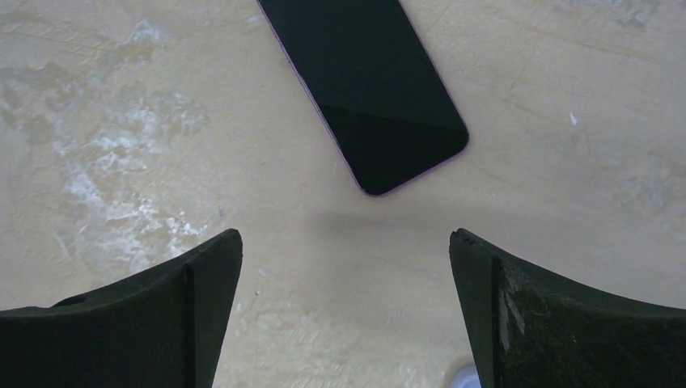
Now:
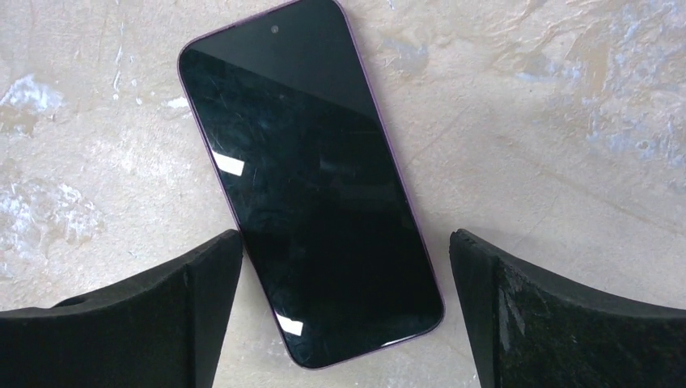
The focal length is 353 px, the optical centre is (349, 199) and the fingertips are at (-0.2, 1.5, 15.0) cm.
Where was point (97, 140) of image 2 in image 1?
[197, 56]
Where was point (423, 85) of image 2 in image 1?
out of view
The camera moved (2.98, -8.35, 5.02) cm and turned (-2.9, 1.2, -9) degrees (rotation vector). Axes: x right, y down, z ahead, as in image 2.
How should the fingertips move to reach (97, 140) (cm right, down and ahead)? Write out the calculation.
Match in image 1: (197, 56)
Lens distortion: small
Corrected for the turn = (197, 56) rotated by (2.9, -1.2, 9) degrees = (211, 10)
Shift in y = 10 - 140 = -130 px
Pixels from centre = 10 - 199 = -189 px
Depth = (focal length * move down - pixels from centre * move ahead) / shift = (353 * (-8.35) - (-189) * 5.02) / (-130) = (-2947.55 - (-948.78)) / (-130) = -1998.77 / (-130) = 15.4 cm
Right of the camera ~ -11.2 cm
Down from the camera ~ -2.6 cm
From the fingertips = (right, down, depth) - fingertips = (-11.2, -2.6, 15.4) - (-0.2, 1.5, 15.0) = (-11.0, -4.1, 0.4) cm
Is that point where the fingertips would close? no
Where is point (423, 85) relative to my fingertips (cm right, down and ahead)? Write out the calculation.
Match in image 1: out of view, so can't triangulate
Depth by eye ~ 15.0 cm
Right of the camera = (x - centre x) * depth / focal length = (423 - 349) * 15.0 / 353 = 3.1 cm
Down from the camera = (y - centre y) * depth / focal length = (85 - 199) * 15.0 / 353 = -4.8 cm
From the fingertips = (right, down, depth) - fingertips = (3.1, -4.8, 15.0) - (-0.2, 1.5, 15.0) = (3.3, -6.3, 0.0) cm
Is that point where the fingertips would close? no
